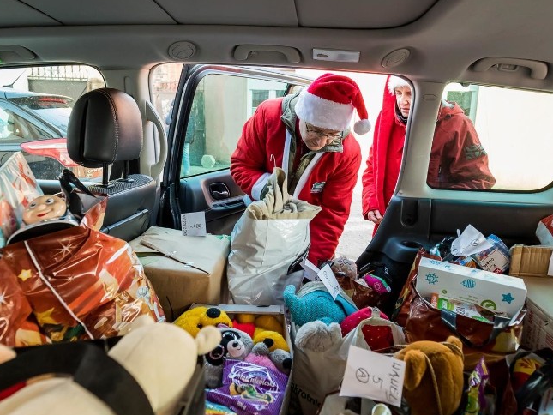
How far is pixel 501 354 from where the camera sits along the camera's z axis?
1.20 metres

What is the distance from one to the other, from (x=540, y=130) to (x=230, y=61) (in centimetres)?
193

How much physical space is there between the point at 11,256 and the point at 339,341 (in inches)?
38.6

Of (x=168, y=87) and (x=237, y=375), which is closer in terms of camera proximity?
(x=237, y=375)

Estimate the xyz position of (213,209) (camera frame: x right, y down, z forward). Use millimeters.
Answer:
(-430, 16, 2802)

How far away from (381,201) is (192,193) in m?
1.28

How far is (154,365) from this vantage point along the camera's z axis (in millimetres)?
615

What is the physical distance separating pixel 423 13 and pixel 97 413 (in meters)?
1.66

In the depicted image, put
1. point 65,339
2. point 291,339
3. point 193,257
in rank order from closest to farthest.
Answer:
point 65,339 < point 291,339 < point 193,257

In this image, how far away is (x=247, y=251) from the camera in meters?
1.85

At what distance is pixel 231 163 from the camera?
2.46m

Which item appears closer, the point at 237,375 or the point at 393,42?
the point at 237,375

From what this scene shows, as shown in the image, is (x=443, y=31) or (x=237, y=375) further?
(x=443, y=31)

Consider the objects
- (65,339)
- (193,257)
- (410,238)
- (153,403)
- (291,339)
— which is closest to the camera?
(153,403)

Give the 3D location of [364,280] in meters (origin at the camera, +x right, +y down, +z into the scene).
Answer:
(0.45, 0.37, 2.01)

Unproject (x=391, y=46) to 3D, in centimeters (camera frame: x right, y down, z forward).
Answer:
(53, -73, 181)

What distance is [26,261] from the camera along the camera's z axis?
42.1 inches

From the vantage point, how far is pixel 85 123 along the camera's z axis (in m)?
1.69

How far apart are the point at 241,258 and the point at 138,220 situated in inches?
23.2

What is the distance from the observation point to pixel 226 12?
5.57 feet

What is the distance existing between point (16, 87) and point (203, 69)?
119 cm

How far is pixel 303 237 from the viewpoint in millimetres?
1947

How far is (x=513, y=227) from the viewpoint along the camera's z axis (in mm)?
2178
